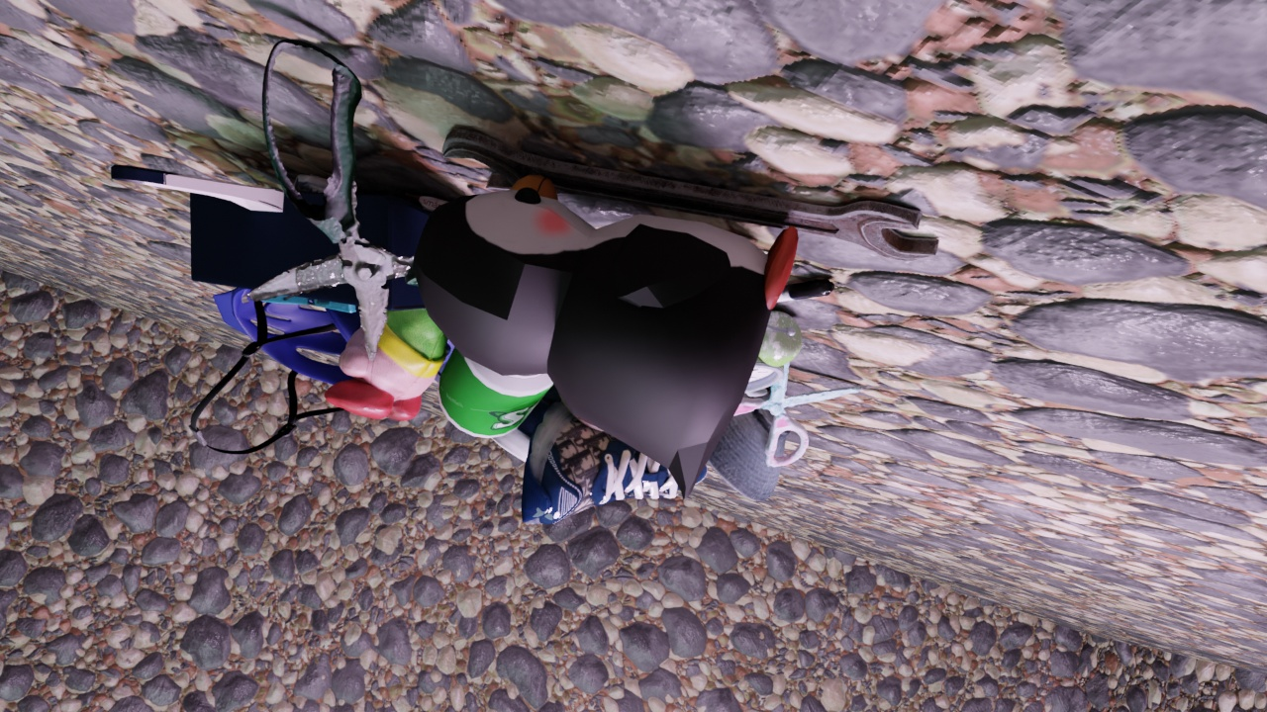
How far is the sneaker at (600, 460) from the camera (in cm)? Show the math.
Edge pixels: (521, 490), (679, 489)
Real span across the line of sight ≈ 14.6 cm
Span in the image = √((679 - 521)² + (490 - 489)²) = 158 px
Focal length ≈ 910 px
Depth = focal length · real span / span in the image = 910 · 14.6 / 158 = 84.1 cm
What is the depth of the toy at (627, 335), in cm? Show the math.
Edge pixels: (419, 239), (756, 365)
Real span across the line of sight ≈ 18.8 cm
Span in the image = √((756 - 419)² + (365 - 239)²) = 360 px
Depth = focal length · real span / span in the image = 910 · 18.8 / 360 = 47.5 cm
